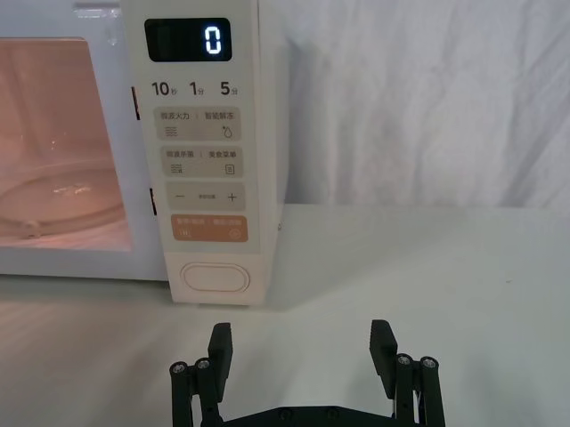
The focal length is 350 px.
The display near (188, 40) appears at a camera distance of 8.4 inches.
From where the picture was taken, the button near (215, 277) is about 11.4 inches away.
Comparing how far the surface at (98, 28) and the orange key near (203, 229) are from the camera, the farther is the orange key near (203, 229).
